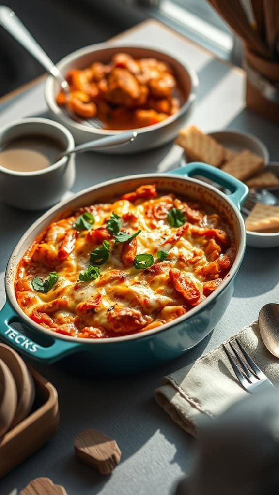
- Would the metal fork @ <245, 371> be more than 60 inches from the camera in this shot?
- No.
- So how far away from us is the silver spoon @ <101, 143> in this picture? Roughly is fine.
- 40 inches.
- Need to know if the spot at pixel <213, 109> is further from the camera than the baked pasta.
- Yes.
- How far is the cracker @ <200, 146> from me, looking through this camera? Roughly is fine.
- 42 inches.
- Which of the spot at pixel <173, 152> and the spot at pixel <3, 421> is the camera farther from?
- The spot at pixel <173, 152>.
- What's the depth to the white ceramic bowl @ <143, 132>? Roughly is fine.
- 42 inches.
